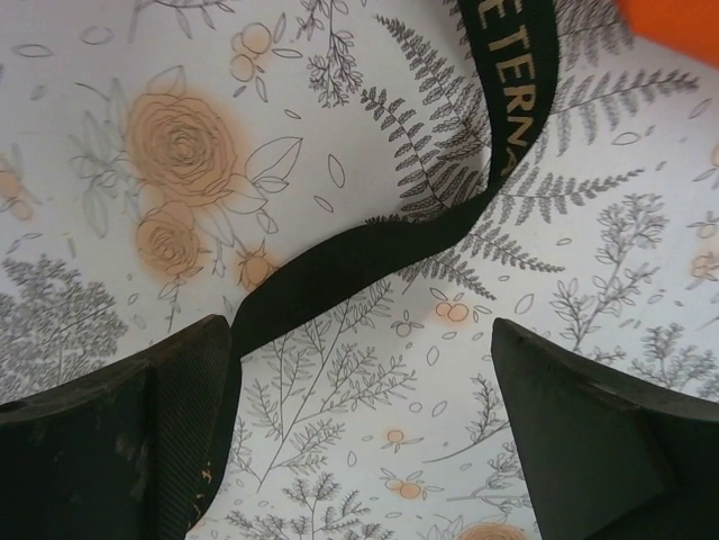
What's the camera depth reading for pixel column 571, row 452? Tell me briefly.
The camera is 0.090 m from pixel column 571, row 452.
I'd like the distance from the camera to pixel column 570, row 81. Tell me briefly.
Maybe 0.140 m.
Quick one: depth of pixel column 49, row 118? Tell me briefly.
0.160 m.
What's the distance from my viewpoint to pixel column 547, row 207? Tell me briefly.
Approximately 0.160 m.
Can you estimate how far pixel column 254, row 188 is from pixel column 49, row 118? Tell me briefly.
About 0.079 m apart.
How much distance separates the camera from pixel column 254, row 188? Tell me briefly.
0.166 m from the camera.
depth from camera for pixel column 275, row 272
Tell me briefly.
Its depth is about 0.181 m.
